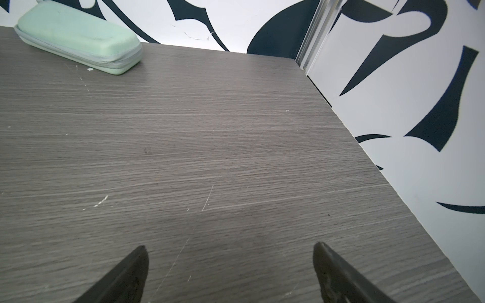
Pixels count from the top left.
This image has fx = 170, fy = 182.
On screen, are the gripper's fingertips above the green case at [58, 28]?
no

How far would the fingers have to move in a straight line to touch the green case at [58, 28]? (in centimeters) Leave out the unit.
35.6

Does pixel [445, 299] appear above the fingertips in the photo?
no

